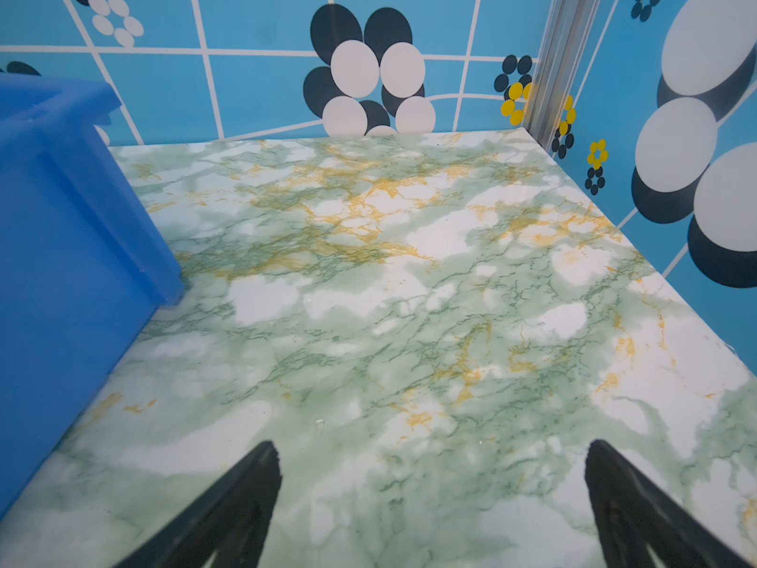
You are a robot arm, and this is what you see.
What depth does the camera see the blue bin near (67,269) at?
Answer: From the viewpoint of this photo, the blue bin near (67,269) is 5.7 inches away.
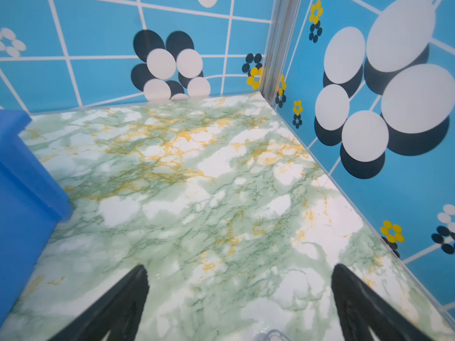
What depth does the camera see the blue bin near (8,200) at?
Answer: From the viewpoint of this photo, the blue bin near (8,200) is 6.2 inches away.
